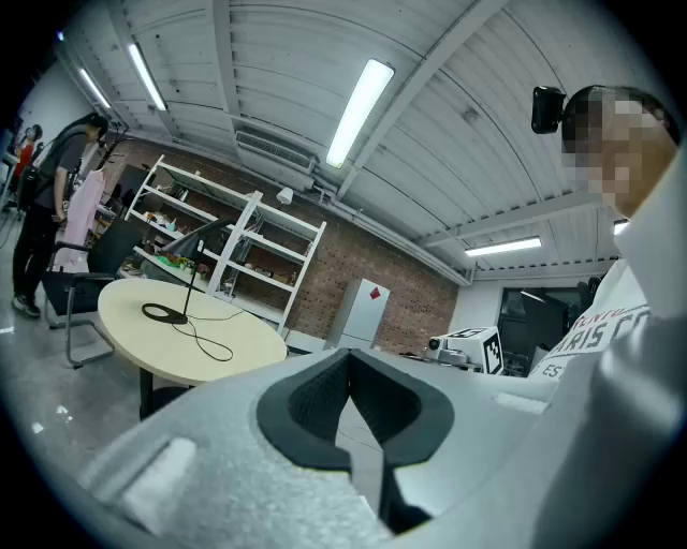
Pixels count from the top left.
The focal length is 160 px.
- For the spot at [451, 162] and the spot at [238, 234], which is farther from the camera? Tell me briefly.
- The spot at [238, 234] lies farther out.
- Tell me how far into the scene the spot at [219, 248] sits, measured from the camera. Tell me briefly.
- About 5.6 ft.
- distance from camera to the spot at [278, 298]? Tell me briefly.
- About 8.1 ft from the camera.
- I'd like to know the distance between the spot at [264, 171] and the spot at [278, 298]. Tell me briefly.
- Roughly 7.0 ft.
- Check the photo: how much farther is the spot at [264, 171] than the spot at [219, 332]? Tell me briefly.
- 5.4 ft, approximately.
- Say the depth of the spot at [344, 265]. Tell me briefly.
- It's 9.3 ft away.
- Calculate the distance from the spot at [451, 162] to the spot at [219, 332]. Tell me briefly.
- Looks like 7.9 ft.
